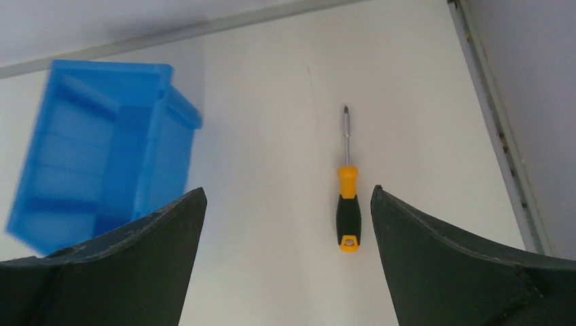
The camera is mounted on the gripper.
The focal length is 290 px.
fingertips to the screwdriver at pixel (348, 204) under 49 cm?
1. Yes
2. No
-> 1
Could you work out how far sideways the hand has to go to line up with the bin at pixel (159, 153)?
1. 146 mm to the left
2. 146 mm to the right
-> 1
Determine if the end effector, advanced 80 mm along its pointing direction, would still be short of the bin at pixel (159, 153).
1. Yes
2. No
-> 1
